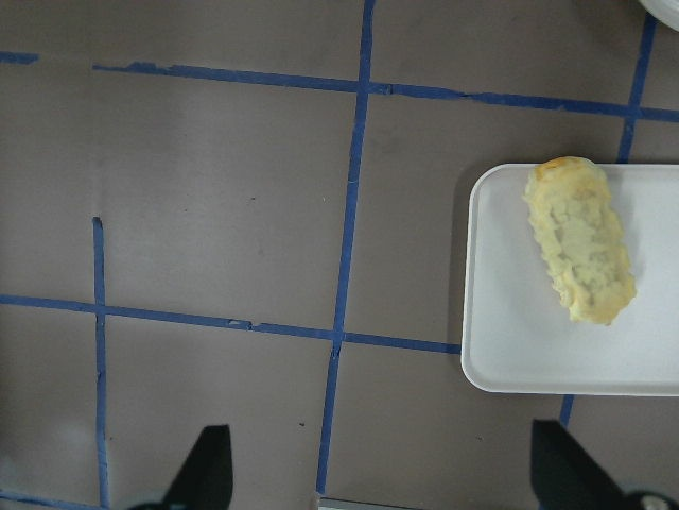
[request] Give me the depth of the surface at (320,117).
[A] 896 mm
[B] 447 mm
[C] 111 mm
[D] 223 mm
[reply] B
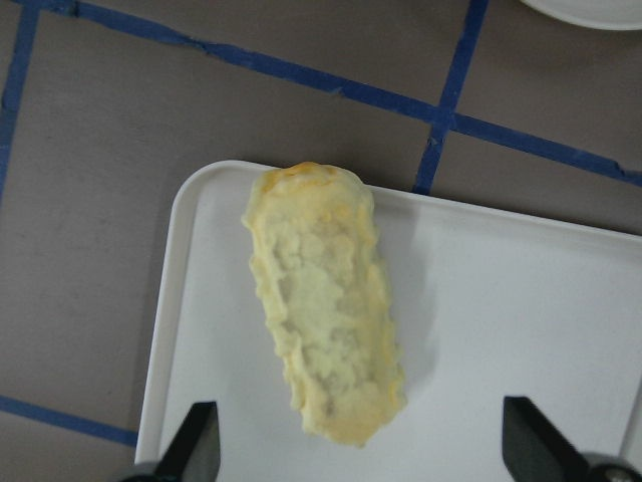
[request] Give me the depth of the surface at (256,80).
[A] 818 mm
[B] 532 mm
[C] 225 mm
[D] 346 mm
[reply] C
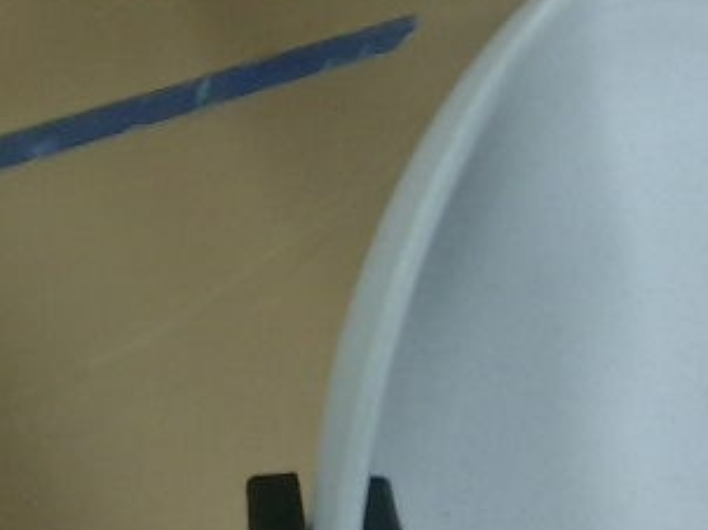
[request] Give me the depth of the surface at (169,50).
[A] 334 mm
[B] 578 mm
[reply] A
